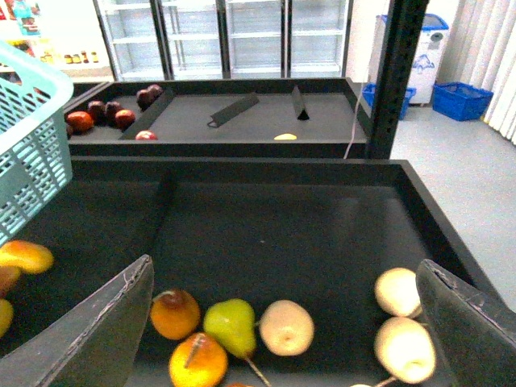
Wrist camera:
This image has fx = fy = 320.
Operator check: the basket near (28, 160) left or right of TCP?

left

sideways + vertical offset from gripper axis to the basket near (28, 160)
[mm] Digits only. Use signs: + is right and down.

(-280, 81)

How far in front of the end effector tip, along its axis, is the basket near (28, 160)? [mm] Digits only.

270

